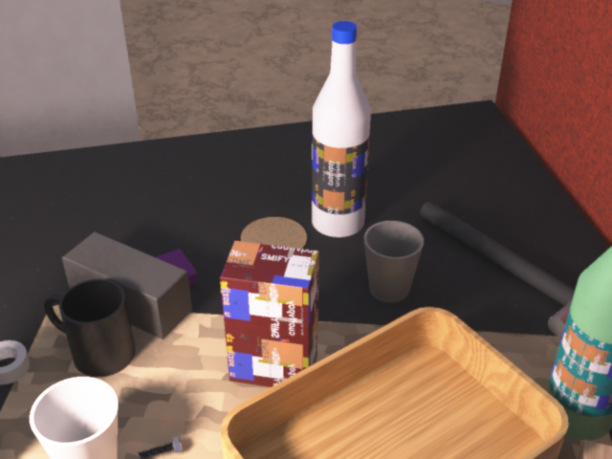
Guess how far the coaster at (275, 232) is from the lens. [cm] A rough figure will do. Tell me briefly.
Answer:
Looks like 115 cm.
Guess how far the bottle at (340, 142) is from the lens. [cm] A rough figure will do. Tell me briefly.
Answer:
Somewhere near 105 cm.
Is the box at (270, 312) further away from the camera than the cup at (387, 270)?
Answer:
no
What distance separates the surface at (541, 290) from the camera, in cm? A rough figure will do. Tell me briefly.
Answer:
It's 105 cm away.
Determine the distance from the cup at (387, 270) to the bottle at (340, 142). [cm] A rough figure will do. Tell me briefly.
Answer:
Just about 18 cm.
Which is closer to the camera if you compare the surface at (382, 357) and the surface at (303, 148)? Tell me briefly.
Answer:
The surface at (382, 357), I think.
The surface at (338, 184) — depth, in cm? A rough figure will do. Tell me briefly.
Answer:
I'd estimate 109 cm.
